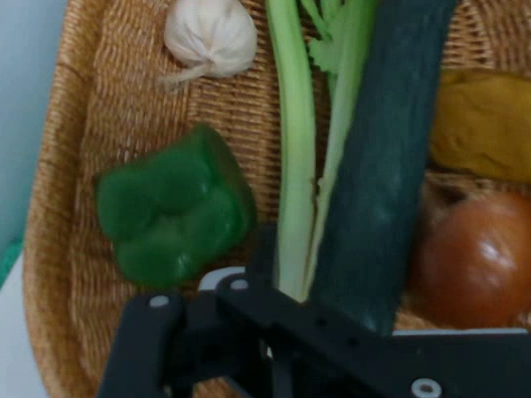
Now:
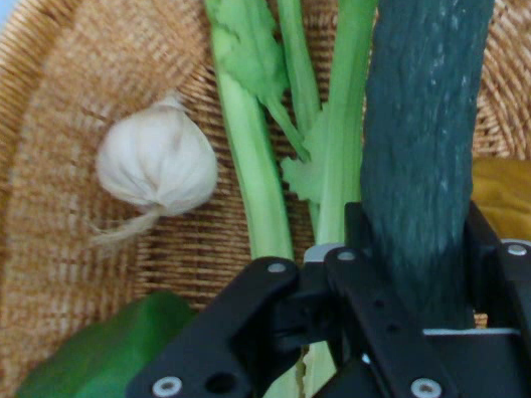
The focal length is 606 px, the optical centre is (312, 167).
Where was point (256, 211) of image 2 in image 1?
[286, 75]
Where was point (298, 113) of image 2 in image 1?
[324, 7]
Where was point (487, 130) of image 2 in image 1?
[476, 33]
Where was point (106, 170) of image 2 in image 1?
[171, 30]
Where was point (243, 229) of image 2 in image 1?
[273, 97]
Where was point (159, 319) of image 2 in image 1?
[208, 135]
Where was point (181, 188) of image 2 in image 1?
[229, 49]
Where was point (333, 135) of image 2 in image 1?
[350, 21]
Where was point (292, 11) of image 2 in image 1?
out of view
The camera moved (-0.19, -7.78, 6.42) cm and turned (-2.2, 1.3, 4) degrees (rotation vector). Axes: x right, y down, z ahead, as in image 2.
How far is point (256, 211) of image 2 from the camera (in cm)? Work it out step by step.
In image 1: (286, 75)
Lens distortion: small
Without the rotation = (286, 75) rotated by (2.2, -1.3, -4) degrees = (265, 53)
Shift in y = 53 − 211 = -158 px
Pixels from centre = 53 − 167 = -114 px
Depth = (focal length × move down − pixels from centre × move ahead) ÷ shift = (606 × (-7.78) − (-114) × 6.42) ÷ (-158) = (-4714.68 − (-731.88)) ÷ (-158) = -3982.8 ÷ (-158) = 25.2 cm
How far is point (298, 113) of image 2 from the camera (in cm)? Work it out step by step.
In image 1: (324, 7)
Lens distortion: small
Without the rotation = (324, 7) rotated by (2.2, -1.3, -4) degrees = (298, -18)
Shift in y = -18 − 113 = -131 px
Pixels from centre = -18 − 167 = -185 px
Depth = (focal length × move down − pixels from centre × move ahead) ÷ shift = (606 × (-7.78) − (-185) × 6.42) ÷ (-131) = (-4714.68 − (-1187.7)) ÷ (-131) = -3526.98 ÷ (-131) = 26.9 cm
